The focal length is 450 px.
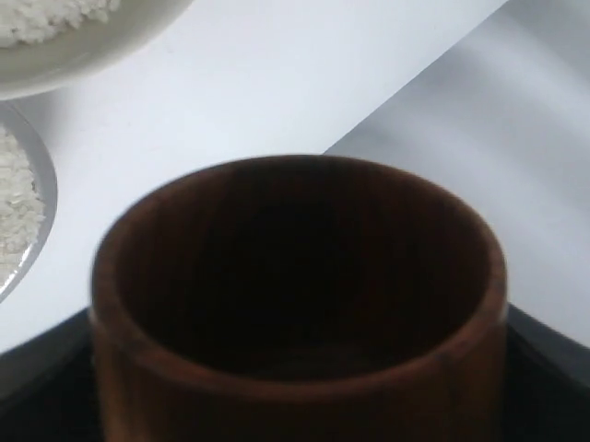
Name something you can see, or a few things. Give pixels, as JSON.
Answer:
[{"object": "wooden cup", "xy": [300, 305]}]

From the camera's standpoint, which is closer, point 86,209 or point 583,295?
point 86,209

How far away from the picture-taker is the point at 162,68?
24.1cm

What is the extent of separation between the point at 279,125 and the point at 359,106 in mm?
137

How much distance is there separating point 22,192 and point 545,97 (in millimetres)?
609

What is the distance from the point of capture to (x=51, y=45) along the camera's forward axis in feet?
0.42

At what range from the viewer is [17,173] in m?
0.18

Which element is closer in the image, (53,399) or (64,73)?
(53,399)

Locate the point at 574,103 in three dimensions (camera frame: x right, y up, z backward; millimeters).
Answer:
(357, 127, -584)

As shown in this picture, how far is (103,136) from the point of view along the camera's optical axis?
251mm

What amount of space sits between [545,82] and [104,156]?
562mm

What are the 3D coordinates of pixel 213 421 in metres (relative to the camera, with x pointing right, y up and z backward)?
(-0.010, -0.028, -0.059)

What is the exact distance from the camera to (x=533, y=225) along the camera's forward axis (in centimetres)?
56.4

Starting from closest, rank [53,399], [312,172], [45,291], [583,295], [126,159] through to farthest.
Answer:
[53,399], [312,172], [126,159], [45,291], [583,295]

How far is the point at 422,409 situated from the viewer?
62mm

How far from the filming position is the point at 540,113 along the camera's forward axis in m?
0.59

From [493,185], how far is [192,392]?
592 mm

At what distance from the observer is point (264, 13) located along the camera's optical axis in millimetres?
263
